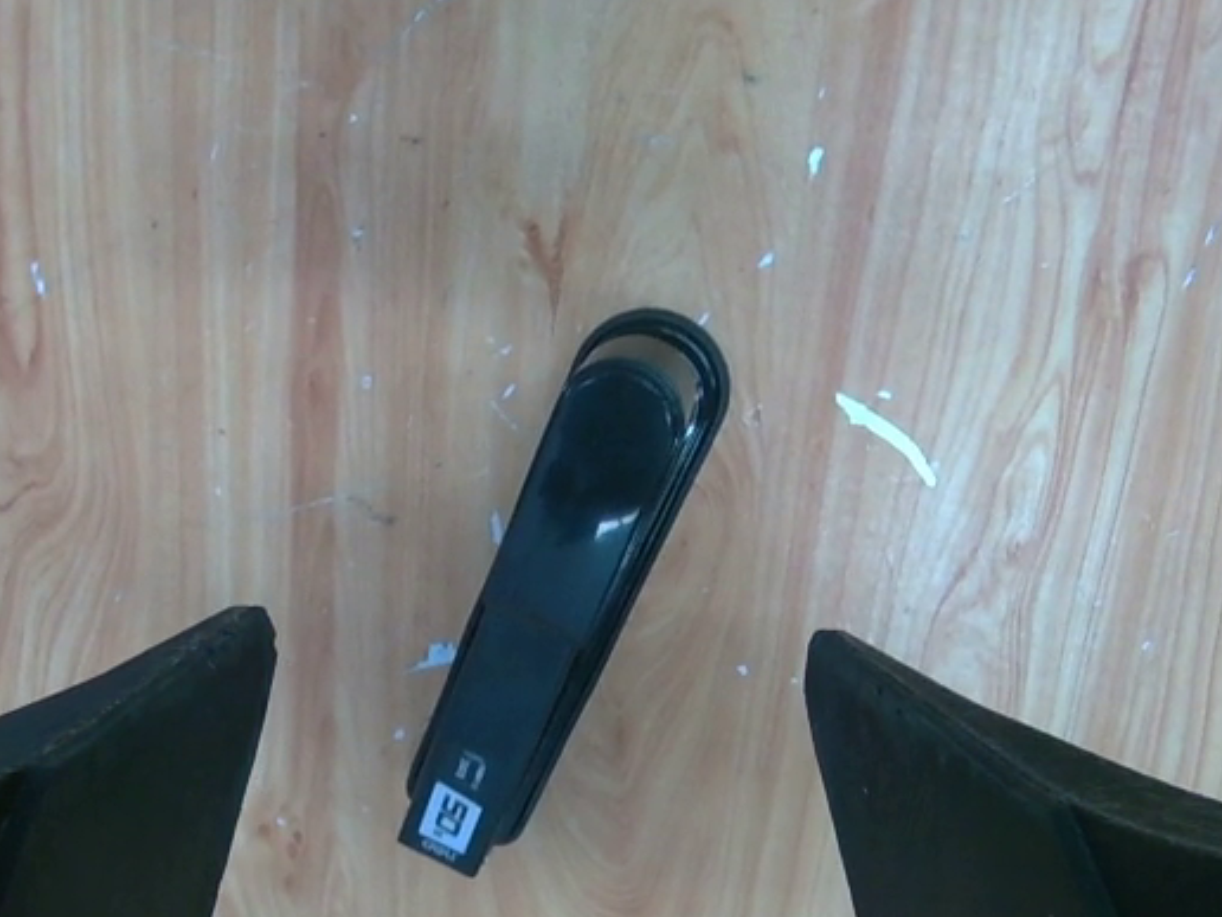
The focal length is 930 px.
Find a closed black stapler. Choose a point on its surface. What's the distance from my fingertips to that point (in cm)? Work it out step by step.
Where the fingertips would meet: pixel (533, 638), depth ~ 14.9 cm
Closed black stapler: pixel (569, 567), depth ~ 19.7 cm
Forward = object depth - fingertip depth = 19.7 - 14.9 = 4.8 cm
Right of the fingertips ~ 0.7 cm
Down from the fingertips ~ -0.9 cm
Straight-line distance = sqrt(forward**2 + right**2 + down**2) = sqrt(4.8**2 + 0.7**2 + (-0.9)**2) = 4.9 cm
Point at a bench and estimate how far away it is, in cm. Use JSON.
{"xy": [124, 231], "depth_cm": 26.0}
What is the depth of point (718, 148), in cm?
23.1
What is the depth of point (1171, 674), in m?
0.24
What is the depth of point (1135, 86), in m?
0.21
